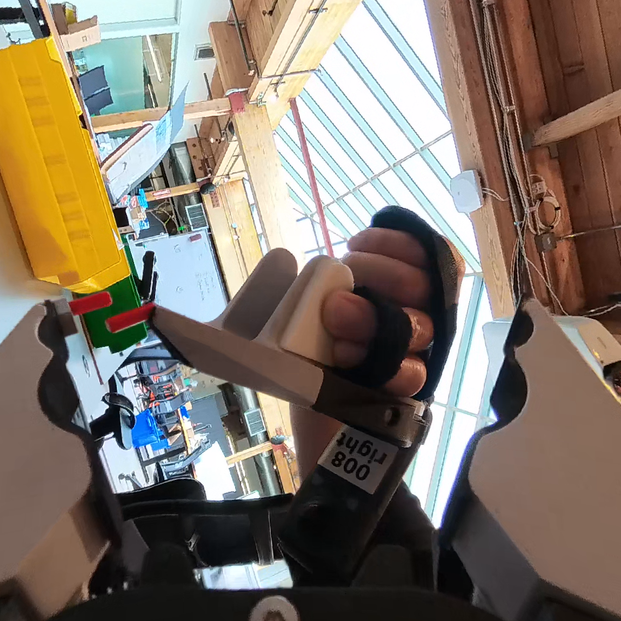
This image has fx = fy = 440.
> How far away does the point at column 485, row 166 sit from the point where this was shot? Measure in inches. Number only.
106.5
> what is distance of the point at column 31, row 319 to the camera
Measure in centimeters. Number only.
10.7
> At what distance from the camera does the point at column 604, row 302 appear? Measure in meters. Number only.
2.839
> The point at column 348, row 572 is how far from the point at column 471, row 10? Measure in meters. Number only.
3.235
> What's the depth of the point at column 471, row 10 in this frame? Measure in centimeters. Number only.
267.4
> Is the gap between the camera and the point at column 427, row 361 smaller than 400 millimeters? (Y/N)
Y
